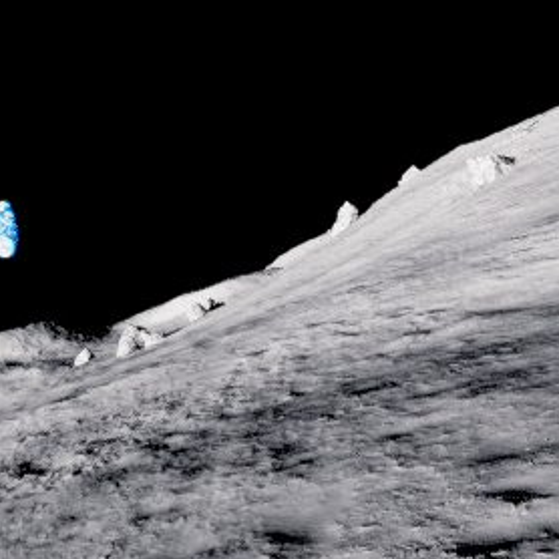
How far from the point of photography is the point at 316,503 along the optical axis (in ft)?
26.0

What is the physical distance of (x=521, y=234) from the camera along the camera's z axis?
30.0 m

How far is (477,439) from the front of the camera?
8.49 m

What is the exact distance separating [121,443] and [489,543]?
13724 millimetres

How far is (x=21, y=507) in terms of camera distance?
527 inches

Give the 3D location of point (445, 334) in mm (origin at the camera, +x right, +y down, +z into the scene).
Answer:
(4078, 1513, 17101)

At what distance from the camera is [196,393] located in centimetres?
2246

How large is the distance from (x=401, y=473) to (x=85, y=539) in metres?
4.98

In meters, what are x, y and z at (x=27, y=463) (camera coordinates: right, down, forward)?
(-8.42, 6.17, 19.98)

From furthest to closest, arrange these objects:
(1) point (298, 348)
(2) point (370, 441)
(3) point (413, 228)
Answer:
(3) point (413, 228) > (1) point (298, 348) > (2) point (370, 441)

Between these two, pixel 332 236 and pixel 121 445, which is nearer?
pixel 121 445

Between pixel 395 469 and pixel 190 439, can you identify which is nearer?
pixel 395 469

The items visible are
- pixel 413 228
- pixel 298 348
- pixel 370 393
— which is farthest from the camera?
pixel 413 228

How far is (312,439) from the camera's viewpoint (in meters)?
11.2

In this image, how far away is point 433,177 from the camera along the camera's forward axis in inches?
2752

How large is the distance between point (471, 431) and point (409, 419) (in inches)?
66.1

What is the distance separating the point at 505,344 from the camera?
45.1 feet

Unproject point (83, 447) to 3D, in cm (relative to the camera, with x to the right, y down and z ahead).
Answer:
(-625, 537, 1930)

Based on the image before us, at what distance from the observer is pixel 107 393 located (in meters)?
33.9

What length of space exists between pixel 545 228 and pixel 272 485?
76.1 feet

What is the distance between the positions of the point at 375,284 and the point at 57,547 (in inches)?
1025

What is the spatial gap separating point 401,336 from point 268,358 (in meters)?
6.59

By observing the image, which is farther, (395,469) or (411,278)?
(411,278)
